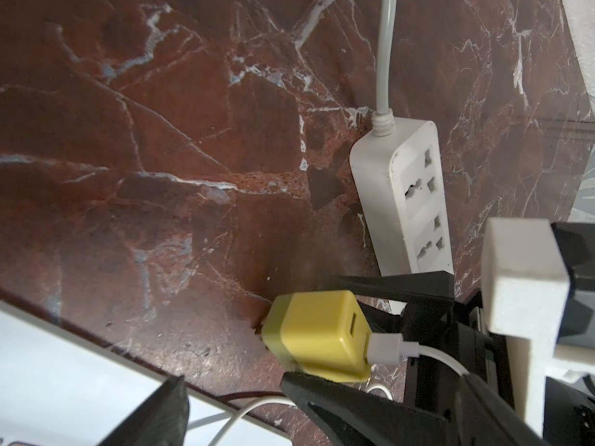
(1) With image rows numbered from the top starting at zero, is the row number of the yellow adapter at (315, 328) larger than that of the power strip at (395, 162)?
Solution: yes
(2) Reading the image from its top edge downward, does the yellow adapter at (315, 328) come before the power strip at (395, 162)?
Solution: no
(3) To get farther from the power strip at (395, 162), which way should the gripper slide sideways in the camera's view, right or left?
Solution: left
